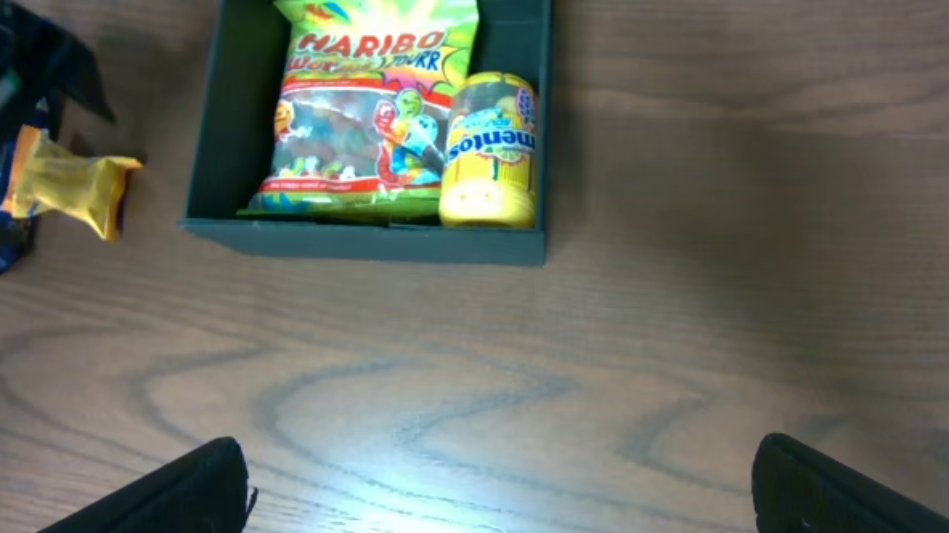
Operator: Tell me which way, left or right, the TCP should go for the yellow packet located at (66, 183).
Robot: left
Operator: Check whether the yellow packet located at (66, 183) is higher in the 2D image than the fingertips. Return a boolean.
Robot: true
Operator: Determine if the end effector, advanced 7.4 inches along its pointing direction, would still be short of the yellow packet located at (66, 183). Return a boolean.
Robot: true
